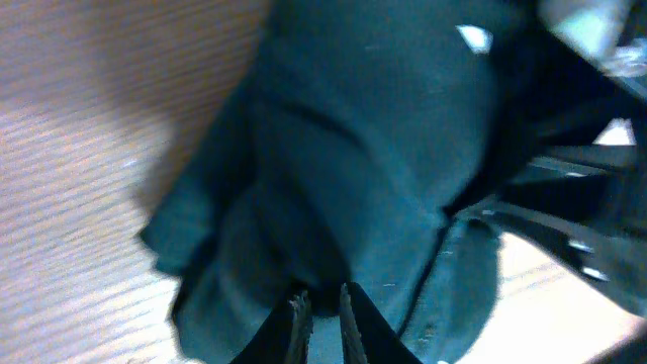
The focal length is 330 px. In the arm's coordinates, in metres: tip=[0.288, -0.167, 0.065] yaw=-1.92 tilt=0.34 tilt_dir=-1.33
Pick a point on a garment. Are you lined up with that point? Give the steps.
Garment: at (342, 151)
Where the gripper would land: (305, 263)
Gap right in the image ~ 0.018 m
Gap up in the image ~ 0.036 m
Image right, in the arm's axes = (cos(yaw), sin(yaw)) = (cos(-1.92), sin(-1.92)) = (-0.342, -0.940)
Image up, in the arm's axes = (-sin(yaw), cos(yaw)) = (0.940, -0.342)
Move = gap right * image right + gap up * image up = 0.018 * (-0.342, -0.940) + 0.036 * (0.940, -0.342) = (0.028, -0.029) m
Goal = tip + move = (0.288, -0.167) + (0.028, -0.029) = (0.316, -0.196) m
Distance to move = sqrt(0.028**2 + (-0.029)**2) = 0.040 m
Lined up (within 0.02 m)? 0.040 >= 0.02, so no
